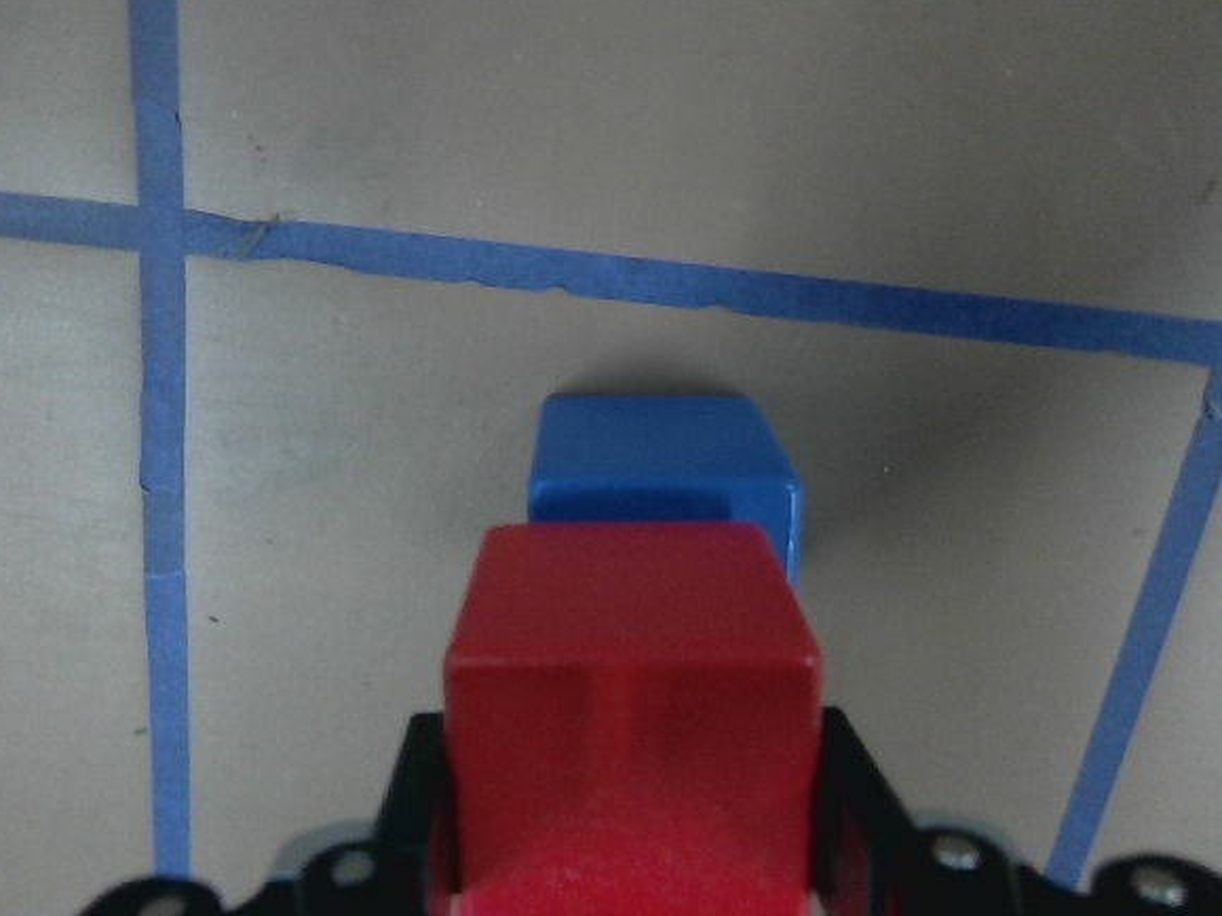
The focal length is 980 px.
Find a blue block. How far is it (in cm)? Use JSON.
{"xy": [659, 463], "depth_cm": 18.3}
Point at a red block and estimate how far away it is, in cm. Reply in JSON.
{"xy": [632, 684], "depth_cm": 12.5}
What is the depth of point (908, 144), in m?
0.20
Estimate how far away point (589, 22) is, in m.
0.20
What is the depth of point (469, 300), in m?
0.21
